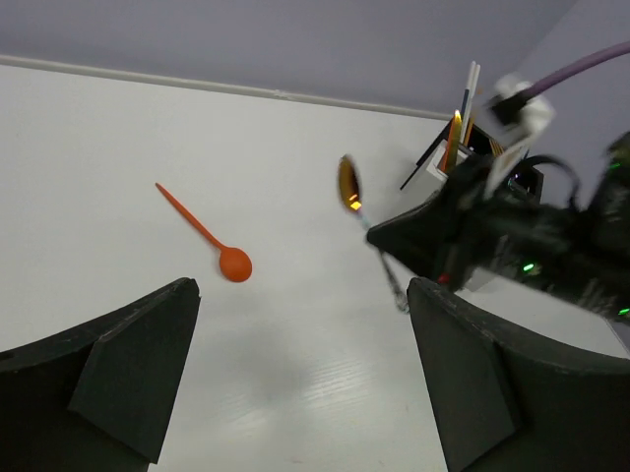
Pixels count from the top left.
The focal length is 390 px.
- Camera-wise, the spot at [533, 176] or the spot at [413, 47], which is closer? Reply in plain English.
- The closer one is the spot at [533, 176].
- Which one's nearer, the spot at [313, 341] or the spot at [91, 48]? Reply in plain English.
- The spot at [313, 341], it seems.
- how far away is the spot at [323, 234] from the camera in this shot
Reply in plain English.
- I'd estimate 56.7 cm.
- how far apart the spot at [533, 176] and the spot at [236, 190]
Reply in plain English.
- Around 49.4 cm, point to point.
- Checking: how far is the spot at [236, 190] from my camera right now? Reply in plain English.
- The depth is 55.1 cm.
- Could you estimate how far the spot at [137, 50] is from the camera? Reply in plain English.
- Maybe 59.7 cm.
